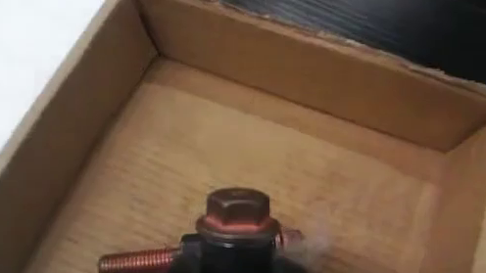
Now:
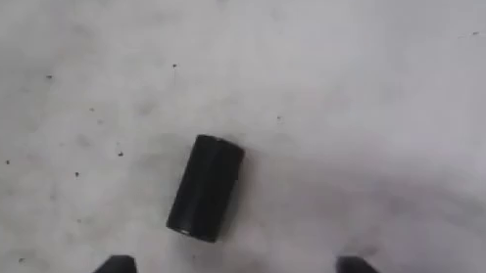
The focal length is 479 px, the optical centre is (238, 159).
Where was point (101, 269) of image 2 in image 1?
on the gripper
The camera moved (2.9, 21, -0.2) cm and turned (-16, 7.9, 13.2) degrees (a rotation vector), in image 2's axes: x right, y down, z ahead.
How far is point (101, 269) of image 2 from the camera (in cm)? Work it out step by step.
In image 1: it moves with the camera, so can't triangulate
Estimated depth ≈ 10.6 cm
